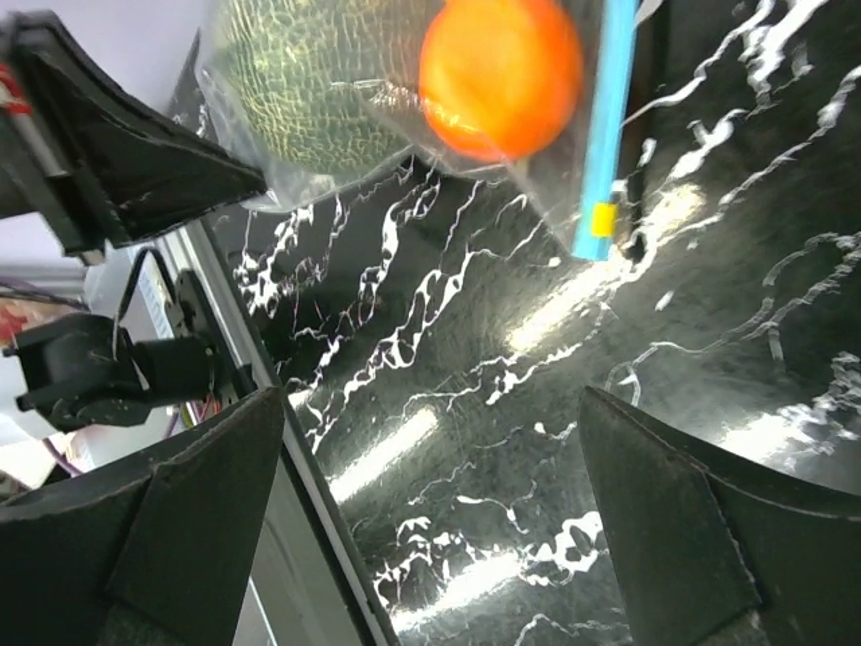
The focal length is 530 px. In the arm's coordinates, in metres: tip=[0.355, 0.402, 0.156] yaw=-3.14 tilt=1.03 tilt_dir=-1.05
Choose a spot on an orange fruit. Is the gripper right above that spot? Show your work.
Orange fruit: at (501, 74)
Where the gripper would land: (615, 360)
Gap right in the picture ≈ -0.023 m
Gap up in the picture ≈ 0.123 m
Picture right, in the arm's axes = (cos(yaw), sin(yaw)) = (cos(-3.14), sin(-3.14)) = (-1.000, -0.002)
Picture up, in the arm's axes = (-sin(yaw), cos(yaw)) = (0.002, -1.000)
Move = gap right × picture right + gap up × picture up = -0.023 × (-1.000, -0.002) + 0.123 × (0.002, -1.000) = (0.023, -0.123) m
New position = tip + move = (0.355, 0.402) + (0.023, -0.123) = (0.378, 0.279) m
Length of the move = √(0.023² + (-0.123)²) = 0.125 m
Lined up (within 0.02 m)? 0.125 ≥ 0.02, so no
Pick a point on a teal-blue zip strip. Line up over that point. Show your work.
Teal-blue zip strip: at (623, 46)
Where the gripper would land: (615, 360)
Gap right in the picture ≈ 0.019 m
Gap up in the picture ≈ 0.131 m
Picture right, in the arm's axes = (cos(yaw), sin(yaw)) = (cos(-3.14), sin(-3.14)) = (-1.000, -0.002)
Picture up, in the arm's axes = (-sin(yaw), cos(yaw)) = (0.002, -1.000)
Move = gap right × picture right + gap up × picture up = 0.019 × (-1.000, -0.002) + 0.131 × (0.002, -1.000) = (-0.019, -0.131) m
New position = tip + move = (0.355, 0.402) + (-0.019, -0.131) = (0.336, 0.271) m
Length of the move = √((-0.019)² + (-0.131)²) = 0.132 m
Lined up already (within 0.02 m)? 0.132 ≥ 0.02, so no
